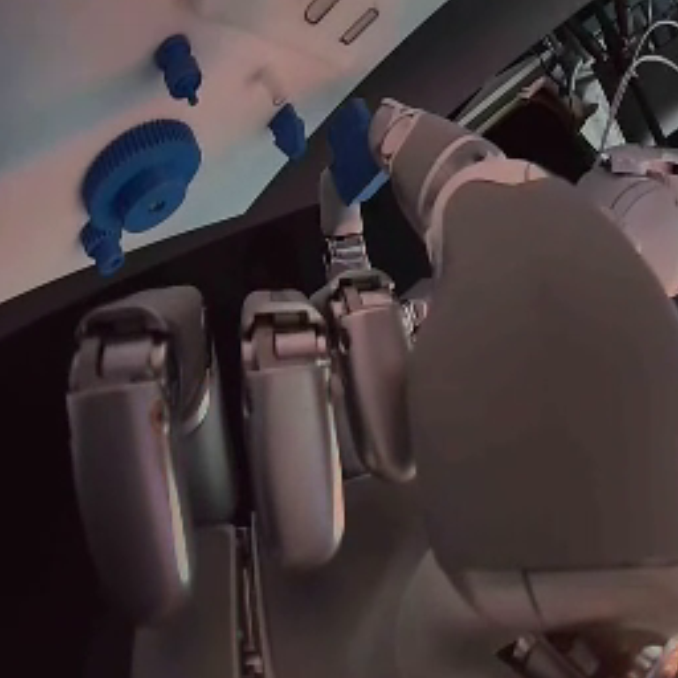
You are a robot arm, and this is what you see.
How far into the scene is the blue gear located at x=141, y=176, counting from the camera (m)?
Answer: around 0.156 m
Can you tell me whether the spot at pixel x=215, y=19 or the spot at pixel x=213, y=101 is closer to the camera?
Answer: the spot at pixel x=215, y=19
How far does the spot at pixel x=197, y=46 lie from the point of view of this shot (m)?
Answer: around 0.124 m
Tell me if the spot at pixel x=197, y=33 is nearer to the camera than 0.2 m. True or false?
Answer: true
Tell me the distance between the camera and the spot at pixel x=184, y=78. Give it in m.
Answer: around 0.117 m
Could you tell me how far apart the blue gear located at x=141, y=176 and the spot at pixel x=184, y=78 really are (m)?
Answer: around 0.055 m
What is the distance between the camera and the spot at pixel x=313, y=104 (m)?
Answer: around 0.239 m
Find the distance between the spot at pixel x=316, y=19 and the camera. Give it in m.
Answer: around 0.140 m
